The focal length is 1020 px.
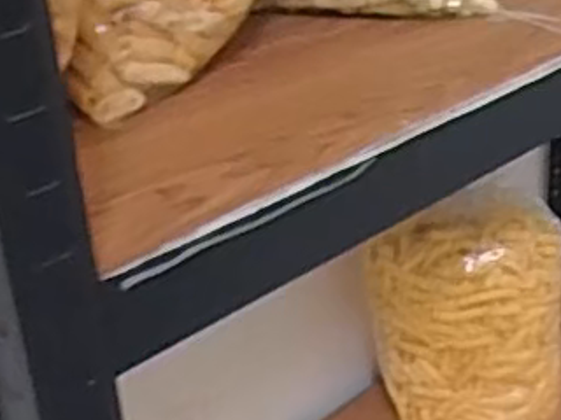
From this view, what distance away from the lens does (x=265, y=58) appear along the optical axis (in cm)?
66.9

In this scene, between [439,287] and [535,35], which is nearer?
[535,35]

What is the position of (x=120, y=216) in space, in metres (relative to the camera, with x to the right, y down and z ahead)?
(-0.072, 0.003, 0.468)

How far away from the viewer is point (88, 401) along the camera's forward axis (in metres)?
0.44

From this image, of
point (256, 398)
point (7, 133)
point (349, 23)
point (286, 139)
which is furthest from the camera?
point (256, 398)

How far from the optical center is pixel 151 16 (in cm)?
60.1

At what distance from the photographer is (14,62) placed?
37.1 cm

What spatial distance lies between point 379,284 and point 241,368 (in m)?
0.19

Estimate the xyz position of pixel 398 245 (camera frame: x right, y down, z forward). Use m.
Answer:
(0.108, 0.033, 0.924)

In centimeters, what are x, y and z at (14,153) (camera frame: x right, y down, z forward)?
(-9.6, -2.1, 38.0)

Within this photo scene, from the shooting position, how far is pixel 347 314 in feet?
3.51

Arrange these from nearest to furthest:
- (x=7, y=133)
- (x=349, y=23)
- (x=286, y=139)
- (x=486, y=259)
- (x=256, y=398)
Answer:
1. (x=7, y=133)
2. (x=286, y=139)
3. (x=349, y=23)
4. (x=486, y=259)
5. (x=256, y=398)

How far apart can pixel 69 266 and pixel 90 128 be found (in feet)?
0.57

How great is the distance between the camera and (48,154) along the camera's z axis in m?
0.39

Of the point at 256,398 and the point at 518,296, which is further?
the point at 256,398

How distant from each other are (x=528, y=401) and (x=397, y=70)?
16.90 inches

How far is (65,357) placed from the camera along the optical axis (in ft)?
1.39

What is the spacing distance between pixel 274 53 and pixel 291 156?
0.614 ft

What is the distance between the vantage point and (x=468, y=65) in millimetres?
632

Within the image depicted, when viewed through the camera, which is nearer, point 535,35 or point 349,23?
point 535,35

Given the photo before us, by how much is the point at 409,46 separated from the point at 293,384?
48.0 centimetres

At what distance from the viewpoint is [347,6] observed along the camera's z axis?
0.75m

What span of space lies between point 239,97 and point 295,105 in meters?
0.04
